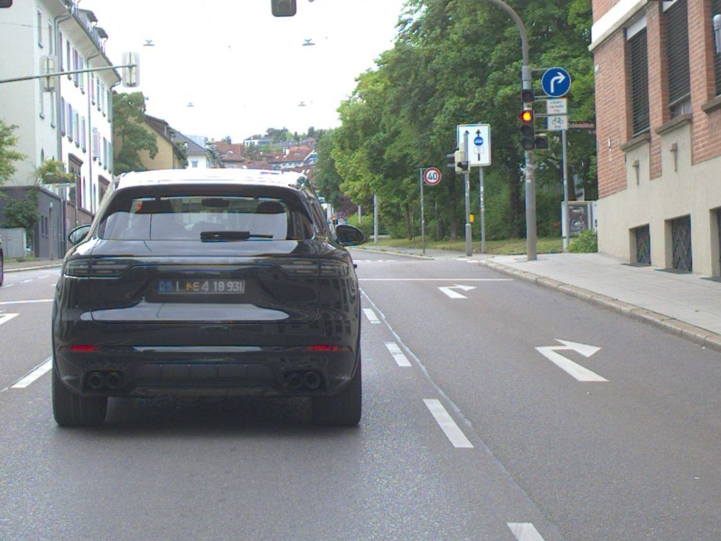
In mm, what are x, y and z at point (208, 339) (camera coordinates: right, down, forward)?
(-898, 408, 12830)

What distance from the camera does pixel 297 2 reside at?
43.6 meters

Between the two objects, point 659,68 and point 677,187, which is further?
point 659,68

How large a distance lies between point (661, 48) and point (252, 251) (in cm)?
2760

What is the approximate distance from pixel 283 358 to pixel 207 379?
495 mm

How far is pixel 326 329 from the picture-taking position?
12.8 metres

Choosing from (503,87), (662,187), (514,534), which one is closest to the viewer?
(514,534)

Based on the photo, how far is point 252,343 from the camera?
42.5 feet

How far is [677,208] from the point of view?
122 ft

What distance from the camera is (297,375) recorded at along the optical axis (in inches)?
502

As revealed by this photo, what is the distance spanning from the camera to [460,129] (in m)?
68.0

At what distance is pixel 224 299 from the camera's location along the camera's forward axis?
42.5ft

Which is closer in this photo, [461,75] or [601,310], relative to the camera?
[601,310]

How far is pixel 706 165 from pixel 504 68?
36.5 meters

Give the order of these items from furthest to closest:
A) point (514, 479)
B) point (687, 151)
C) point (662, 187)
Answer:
point (662, 187), point (687, 151), point (514, 479)

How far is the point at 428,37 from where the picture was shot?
7770 cm

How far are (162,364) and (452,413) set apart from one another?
2.86 metres

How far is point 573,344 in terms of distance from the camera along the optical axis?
2205 centimetres

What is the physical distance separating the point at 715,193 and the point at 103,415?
21592 mm

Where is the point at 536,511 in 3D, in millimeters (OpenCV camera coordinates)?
(838, 1143, 10399)

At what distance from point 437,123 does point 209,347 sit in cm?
6742

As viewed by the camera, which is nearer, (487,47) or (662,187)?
(662,187)

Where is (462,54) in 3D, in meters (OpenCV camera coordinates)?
(3.23, -6.82, 68.95)
